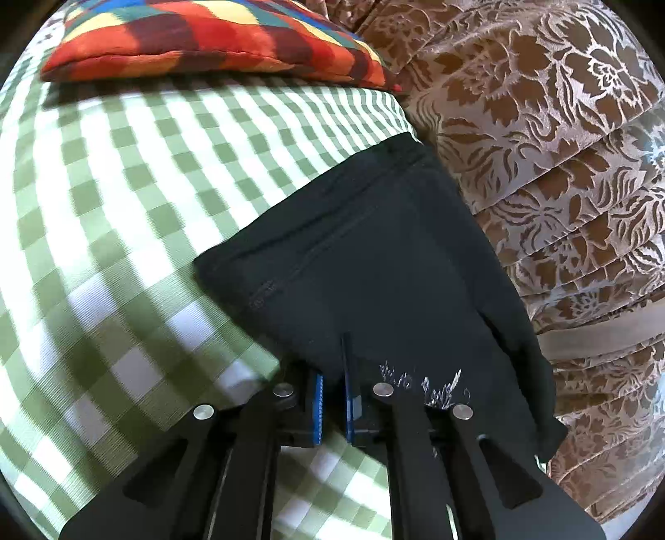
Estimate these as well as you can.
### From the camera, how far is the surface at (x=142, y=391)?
2.5 inches.

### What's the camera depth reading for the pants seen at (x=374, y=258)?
6.0 inches.

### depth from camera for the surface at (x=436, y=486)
1.6 inches.

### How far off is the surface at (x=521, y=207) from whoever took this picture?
12.3 inches.

